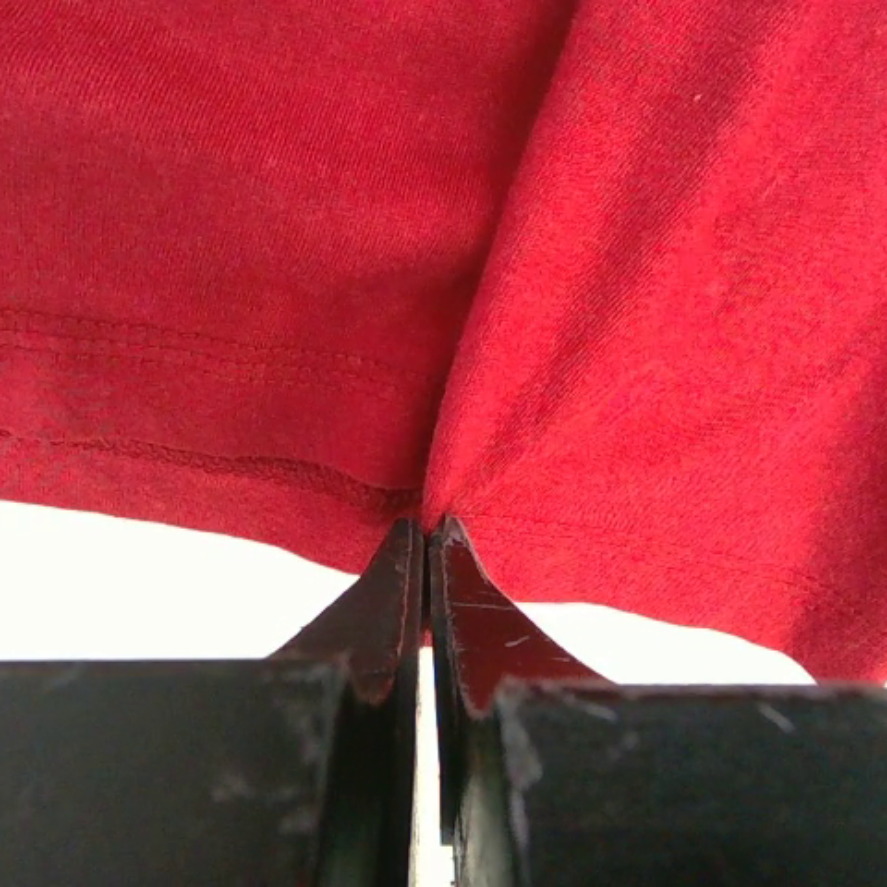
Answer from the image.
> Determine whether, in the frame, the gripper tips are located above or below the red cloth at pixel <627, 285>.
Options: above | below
below
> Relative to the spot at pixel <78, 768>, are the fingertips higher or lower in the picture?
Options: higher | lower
higher
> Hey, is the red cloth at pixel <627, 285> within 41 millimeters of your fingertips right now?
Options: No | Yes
No
